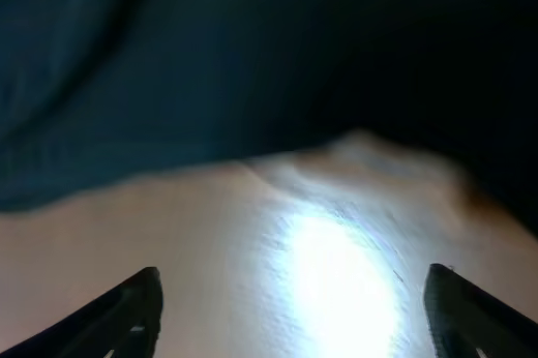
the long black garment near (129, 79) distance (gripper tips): 12.5 cm
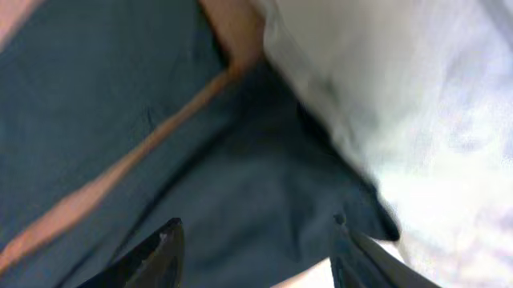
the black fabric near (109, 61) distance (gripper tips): 16.6 cm
